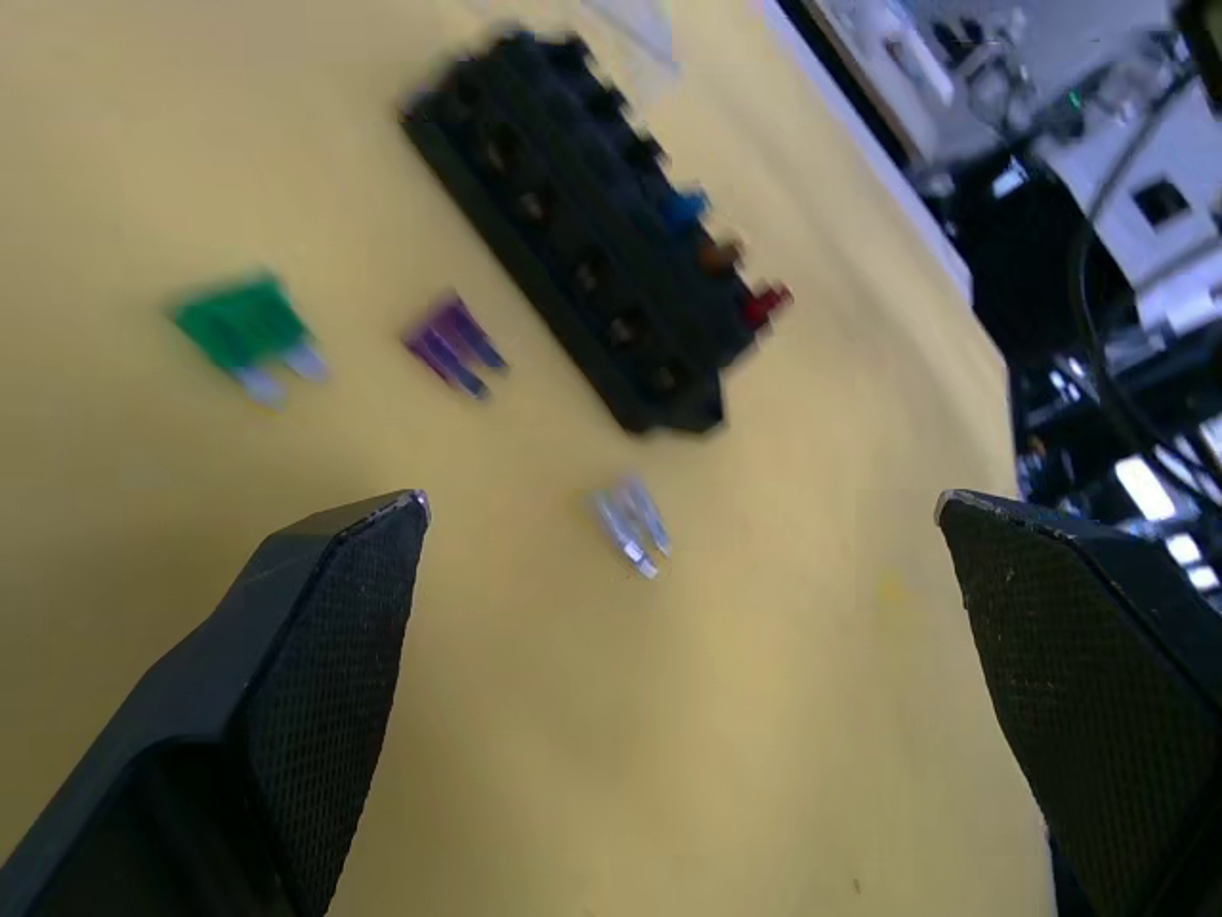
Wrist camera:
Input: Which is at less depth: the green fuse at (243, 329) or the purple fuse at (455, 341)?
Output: The green fuse
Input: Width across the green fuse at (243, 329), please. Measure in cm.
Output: 1.6 centimeters
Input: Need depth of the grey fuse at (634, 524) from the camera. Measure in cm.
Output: 16.3 centimeters
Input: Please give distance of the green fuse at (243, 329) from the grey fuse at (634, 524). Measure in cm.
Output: 8.5 centimeters
